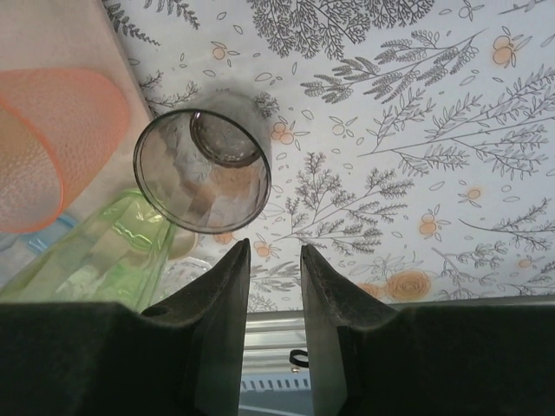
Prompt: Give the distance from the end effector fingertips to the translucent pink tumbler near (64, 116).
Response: ~12.4 centimeters

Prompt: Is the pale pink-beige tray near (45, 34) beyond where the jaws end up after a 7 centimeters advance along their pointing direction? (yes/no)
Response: yes

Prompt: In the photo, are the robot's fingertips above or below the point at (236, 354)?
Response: above

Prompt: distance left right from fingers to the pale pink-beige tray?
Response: left: 14.9 centimeters

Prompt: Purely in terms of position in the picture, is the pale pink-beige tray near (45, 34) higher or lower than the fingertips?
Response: higher

